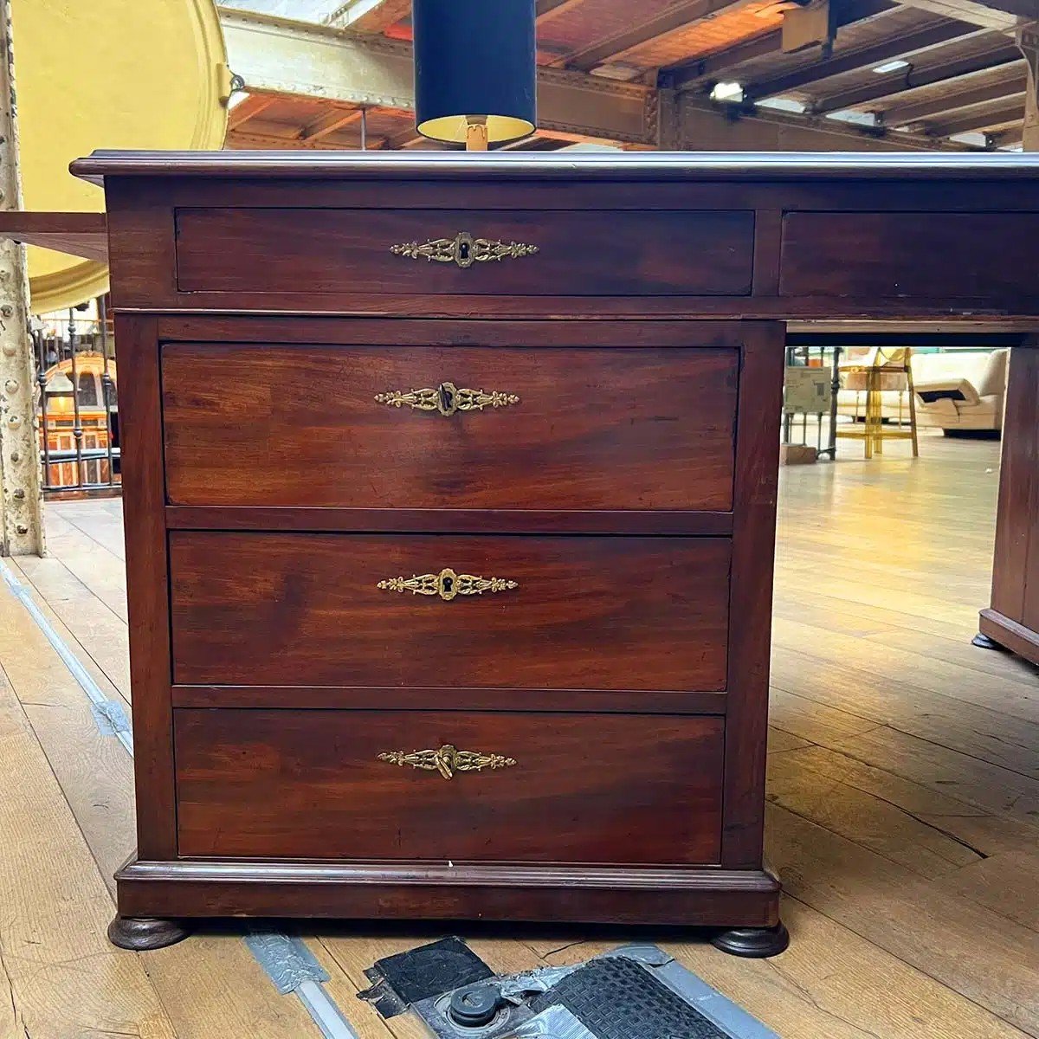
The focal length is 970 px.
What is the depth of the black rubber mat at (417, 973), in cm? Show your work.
Endpoints: (358, 997), (473, 951)
Physical size ≈ 12.7 cm
Size in pixels = √((473 − 358)² + (997 − 951)²) = 124 px
Distance from the camera = focal length × physical size / size in pixels = 970 × 12.7 / 124 = 99.3 cm
